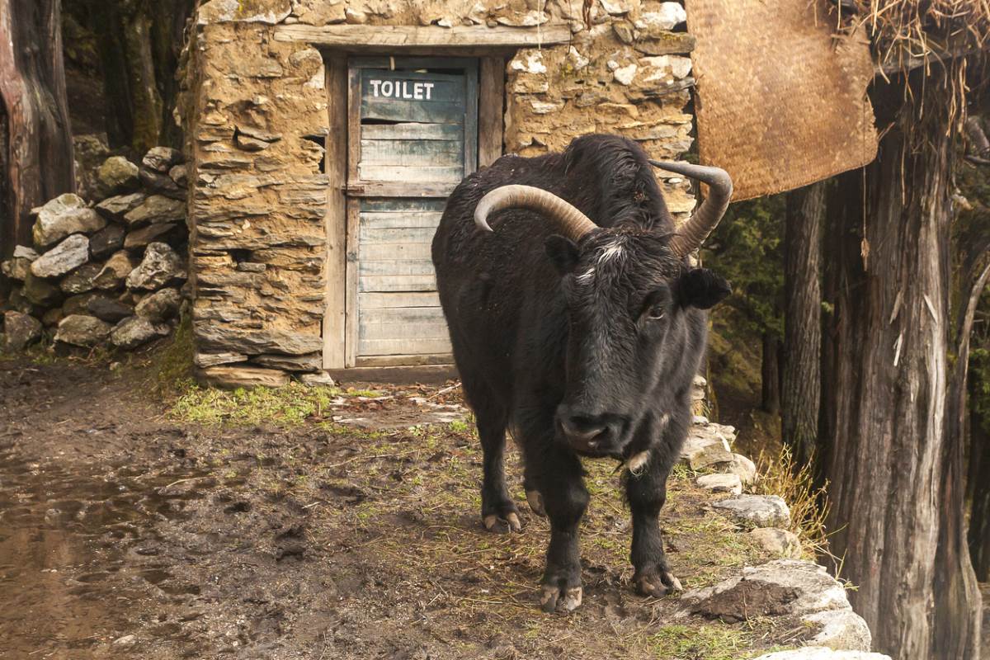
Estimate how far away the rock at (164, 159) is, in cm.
918.0
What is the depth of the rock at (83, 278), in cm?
915.6
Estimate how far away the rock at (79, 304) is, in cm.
921.1
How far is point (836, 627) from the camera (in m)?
3.992
